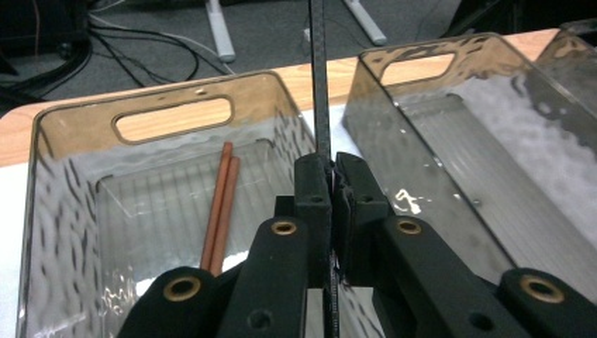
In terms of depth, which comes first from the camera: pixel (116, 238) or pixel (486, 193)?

pixel (116, 238)

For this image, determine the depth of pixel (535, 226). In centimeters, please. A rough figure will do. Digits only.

26

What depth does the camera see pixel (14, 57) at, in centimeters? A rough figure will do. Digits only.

119

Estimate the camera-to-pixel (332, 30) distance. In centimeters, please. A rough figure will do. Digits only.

152

